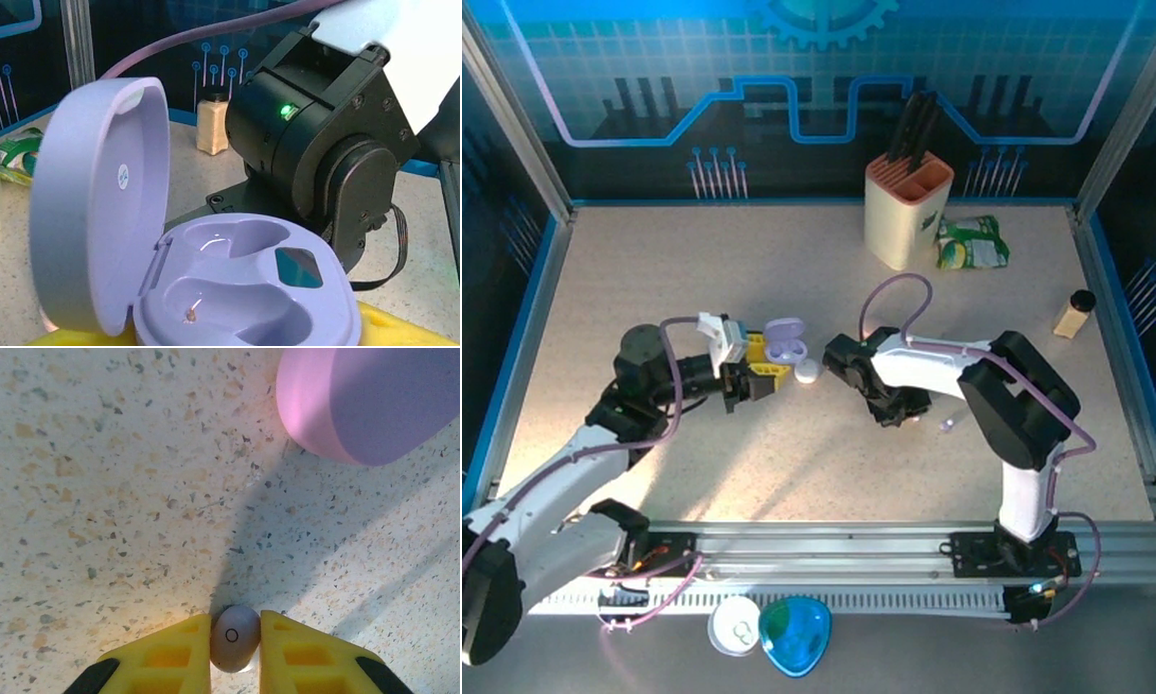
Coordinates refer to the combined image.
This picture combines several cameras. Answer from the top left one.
**How far back from the lens is the lilac charging case near (242, 319)?
a) 0.15m
b) 0.10m
c) 0.05m
d) 0.07m**
d

**Does point (180, 137) lie beyond 1m of the camera?
a) Yes
b) No**
b

**Between the lilac charging case near (242, 319) and point (180, 137), what's the distance?
a) 0.35m
b) 0.67m**
b

